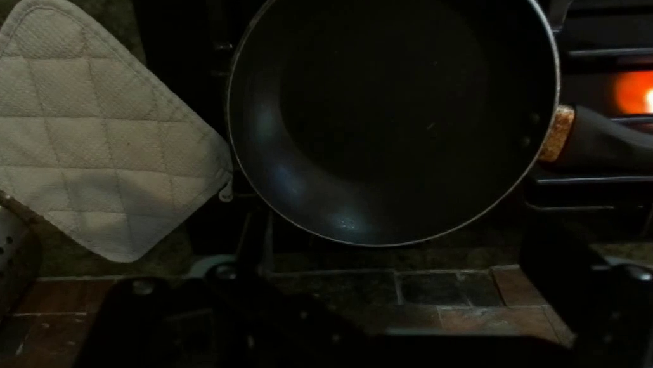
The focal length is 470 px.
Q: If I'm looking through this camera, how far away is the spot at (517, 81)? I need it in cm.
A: 29.4 cm
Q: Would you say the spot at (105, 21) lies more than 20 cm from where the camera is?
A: Yep
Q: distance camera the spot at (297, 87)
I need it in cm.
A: 31.2 cm
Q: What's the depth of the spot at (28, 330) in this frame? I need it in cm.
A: 43.7 cm
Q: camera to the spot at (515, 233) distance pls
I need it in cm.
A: 46.2 cm
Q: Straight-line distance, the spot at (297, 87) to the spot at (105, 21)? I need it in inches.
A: 6.5 in
